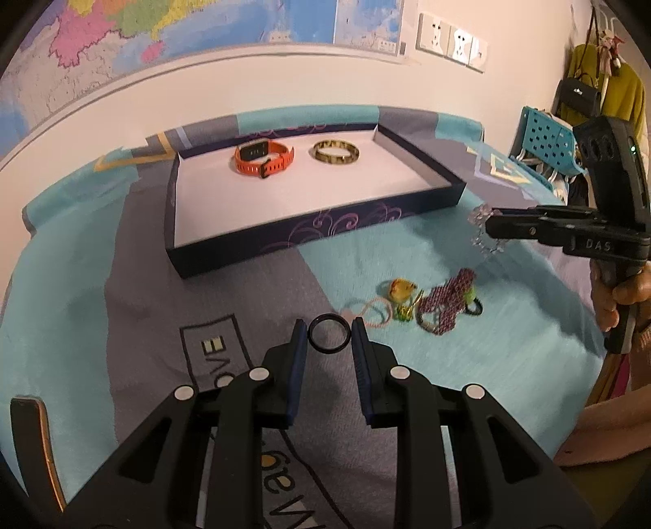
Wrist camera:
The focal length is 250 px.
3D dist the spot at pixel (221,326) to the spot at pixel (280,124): 0.32m
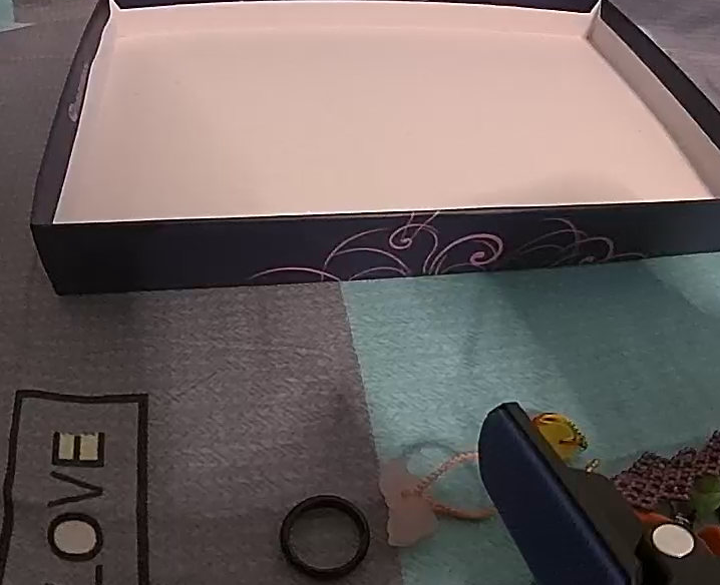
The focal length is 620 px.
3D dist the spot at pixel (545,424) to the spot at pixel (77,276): 0.15m
